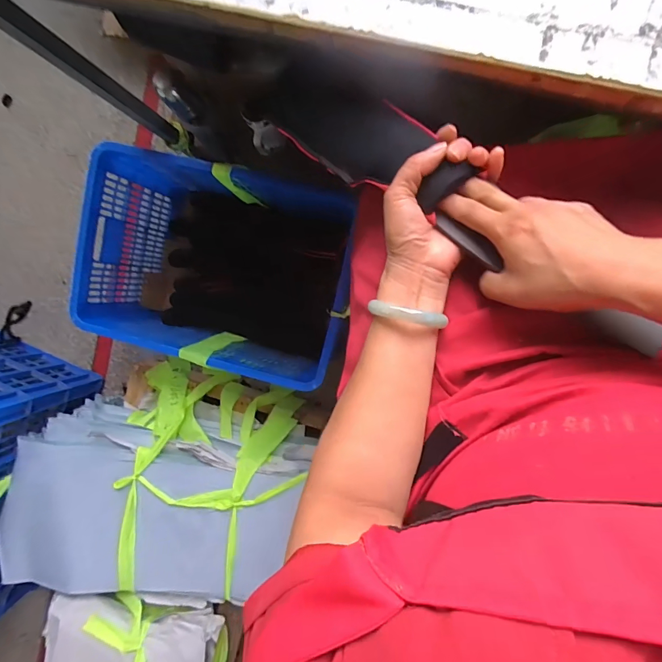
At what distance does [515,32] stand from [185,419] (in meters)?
0.967

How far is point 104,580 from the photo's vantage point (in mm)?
1087

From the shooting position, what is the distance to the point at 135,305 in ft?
3.485

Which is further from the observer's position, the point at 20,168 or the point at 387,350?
the point at 20,168

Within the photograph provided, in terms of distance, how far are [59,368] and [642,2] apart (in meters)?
1.424

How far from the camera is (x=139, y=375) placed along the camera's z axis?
1.072 m

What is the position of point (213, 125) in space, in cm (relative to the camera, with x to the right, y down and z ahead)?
(-24.4, -42.9, 79.8)

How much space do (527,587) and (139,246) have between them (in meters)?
1.100

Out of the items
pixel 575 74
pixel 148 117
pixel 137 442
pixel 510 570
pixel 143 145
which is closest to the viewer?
pixel 510 570

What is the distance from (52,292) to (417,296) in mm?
1366

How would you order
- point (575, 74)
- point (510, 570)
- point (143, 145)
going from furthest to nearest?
point (143, 145), point (575, 74), point (510, 570)

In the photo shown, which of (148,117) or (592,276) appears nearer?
(592,276)

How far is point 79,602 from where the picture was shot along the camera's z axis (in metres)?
0.961

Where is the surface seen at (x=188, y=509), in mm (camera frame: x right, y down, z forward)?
(-335, 419, 899)

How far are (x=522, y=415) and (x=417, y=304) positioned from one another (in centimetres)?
12.0

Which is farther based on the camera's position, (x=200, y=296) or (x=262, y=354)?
(x=200, y=296)

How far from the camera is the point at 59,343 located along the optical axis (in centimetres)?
119.6

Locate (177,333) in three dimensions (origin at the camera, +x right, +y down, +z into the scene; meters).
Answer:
(-0.415, 0.007, 1.034)

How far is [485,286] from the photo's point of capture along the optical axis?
324 millimetres

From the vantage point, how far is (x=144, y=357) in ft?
3.727

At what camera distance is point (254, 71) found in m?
0.650

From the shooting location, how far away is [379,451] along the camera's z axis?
30.8cm

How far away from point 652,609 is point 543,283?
0.647 ft
